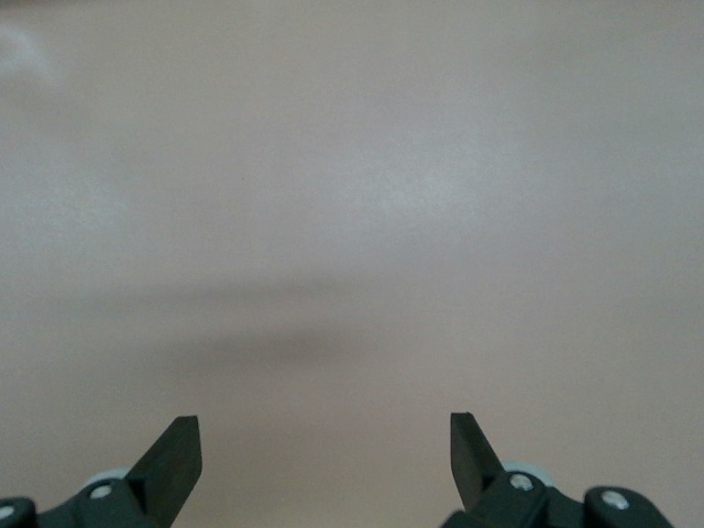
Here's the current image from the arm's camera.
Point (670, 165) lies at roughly 61.5 cm from the camera.
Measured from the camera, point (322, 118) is 61.1 cm away.
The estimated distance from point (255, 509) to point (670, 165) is 81.6 cm.
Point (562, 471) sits 66.0 cm from the camera.
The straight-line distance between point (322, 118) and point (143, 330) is 41.4 cm.
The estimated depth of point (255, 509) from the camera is 66.6 cm.
